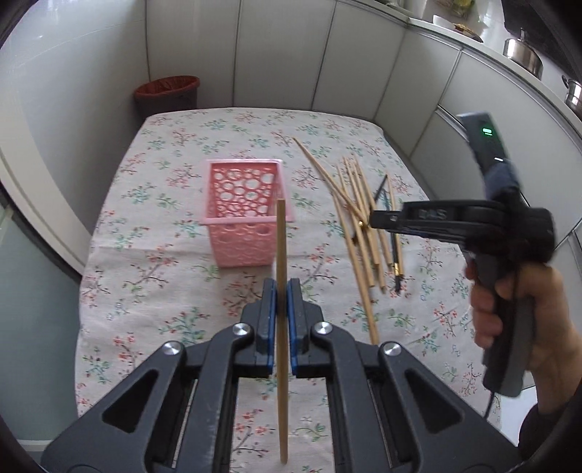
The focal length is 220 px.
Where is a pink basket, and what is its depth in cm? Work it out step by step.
Position in the image: (244, 207)
Edges: (242, 266), (244, 159)
Apparent span = sqrt((244 - 242)^2 + (266 - 159)^2) = 107 px
Real span: about 11.5 cm
Distance = focal length * real span / apparent span = 220 * 11.5 / 107 = 23.6 cm
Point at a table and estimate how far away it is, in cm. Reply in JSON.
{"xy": [146, 255], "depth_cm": 23.7}
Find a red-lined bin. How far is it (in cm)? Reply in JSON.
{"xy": [167, 93], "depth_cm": 56.7}
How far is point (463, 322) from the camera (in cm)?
23.4
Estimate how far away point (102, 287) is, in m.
0.202
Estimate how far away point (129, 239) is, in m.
0.245
